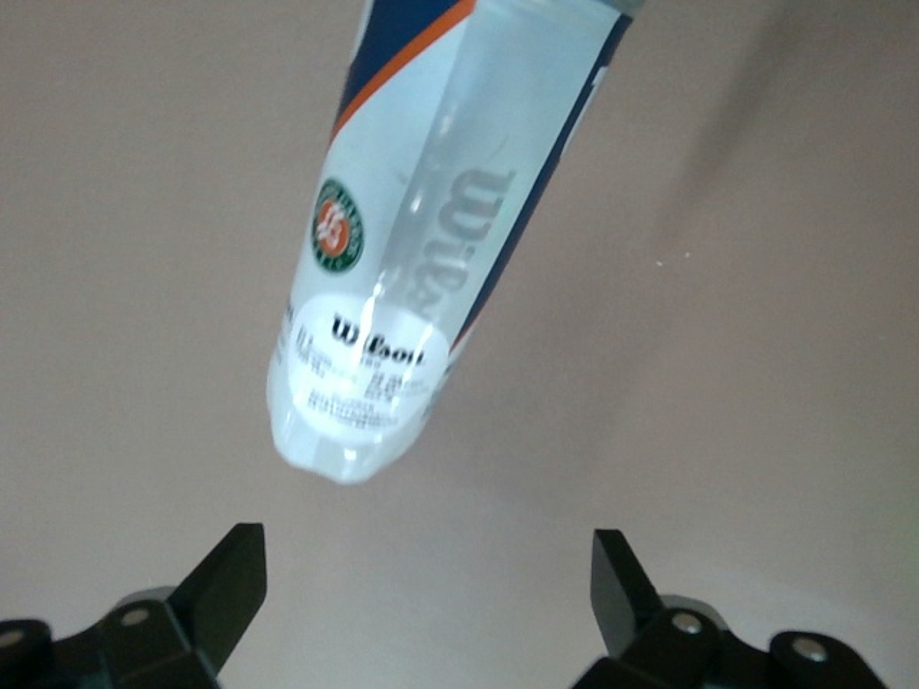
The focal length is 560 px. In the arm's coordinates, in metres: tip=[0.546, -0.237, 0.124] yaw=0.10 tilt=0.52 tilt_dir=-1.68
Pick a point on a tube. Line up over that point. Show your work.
Tube: pixel (467, 96)
Where the gripper would land: (472, 325)
Offset right in the image ≈ 0.007 m
Offset up in the image ≈ 0.117 m
Image right, in the arm's axes = (cos(yaw), sin(yaw)) = (cos(0.10), sin(0.10)) = (0.995, 0.100)
Image up, in the arm's axes = (-sin(yaw), cos(yaw)) = (-0.100, 0.995)
Move = offset right × image right + offset up × image up = 0.007 × (0.995, 0.100) + 0.117 × (-0.100, 0.995) = (-0.005, 0.117) m
New position = tip + move = (0.546, -0.237) + (-0.005, 0.117) = (0.541, -0.120) m
Length of the move = √((-0.005)² + 0.117²) = 0.117 m
Lined up to begin with (within 0.02 m)? 0.117 ≥ 0.02, so no
